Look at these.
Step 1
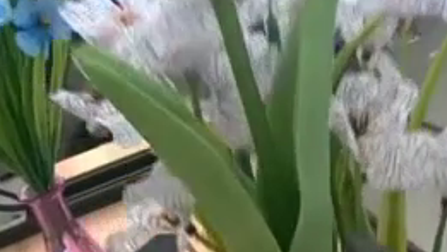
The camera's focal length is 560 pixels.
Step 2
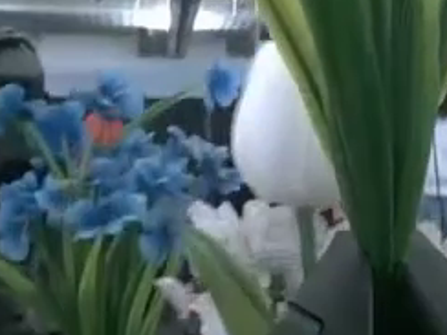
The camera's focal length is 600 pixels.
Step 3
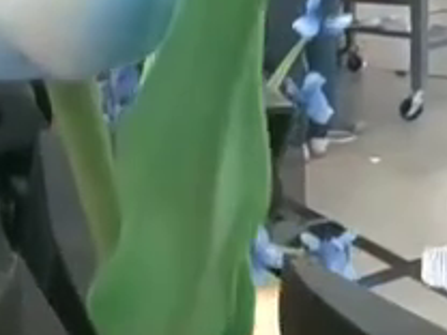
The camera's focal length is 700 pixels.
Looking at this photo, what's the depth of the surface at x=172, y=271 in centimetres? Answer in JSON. {"result_cm": 9.0}
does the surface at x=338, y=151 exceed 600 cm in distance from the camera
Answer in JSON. {"result": false}
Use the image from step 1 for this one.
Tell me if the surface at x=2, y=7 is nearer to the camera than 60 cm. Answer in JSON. {"result": true}
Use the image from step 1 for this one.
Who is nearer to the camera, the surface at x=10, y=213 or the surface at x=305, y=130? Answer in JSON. {"result": "surface at x=305, y=130"}
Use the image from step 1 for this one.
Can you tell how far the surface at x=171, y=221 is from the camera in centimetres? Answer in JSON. {"result_cm": 11.8}
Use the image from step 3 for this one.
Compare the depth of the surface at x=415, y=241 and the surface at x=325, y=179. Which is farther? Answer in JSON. {"result": "surface at x=325, y=179"}
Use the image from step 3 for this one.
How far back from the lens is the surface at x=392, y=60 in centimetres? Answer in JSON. {"result_cm": 447.4}
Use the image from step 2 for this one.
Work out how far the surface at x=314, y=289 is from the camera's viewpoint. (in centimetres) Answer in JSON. {"result_cm": 7.8}
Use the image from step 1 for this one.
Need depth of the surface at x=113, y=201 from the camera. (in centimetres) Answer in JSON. {"result_cm": 64.9}
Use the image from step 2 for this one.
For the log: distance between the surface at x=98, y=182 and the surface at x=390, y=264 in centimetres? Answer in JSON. {"result_cm": 29.9}
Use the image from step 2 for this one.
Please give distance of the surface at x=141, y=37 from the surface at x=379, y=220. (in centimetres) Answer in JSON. {"result_cm": 492.1}
